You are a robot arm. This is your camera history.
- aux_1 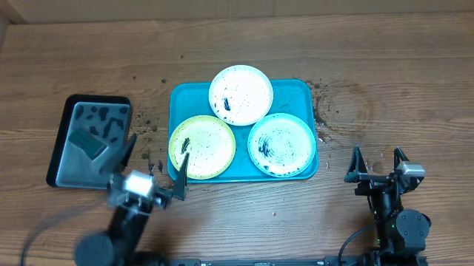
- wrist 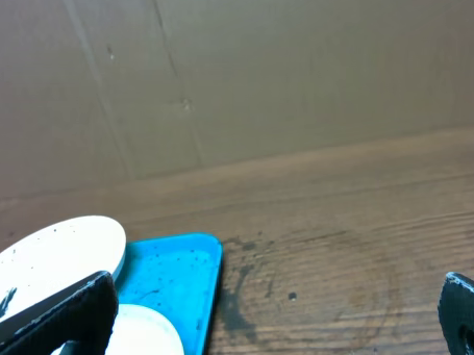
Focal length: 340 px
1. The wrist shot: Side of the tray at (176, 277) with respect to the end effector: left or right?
left
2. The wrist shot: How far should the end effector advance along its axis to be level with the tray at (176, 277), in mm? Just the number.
217
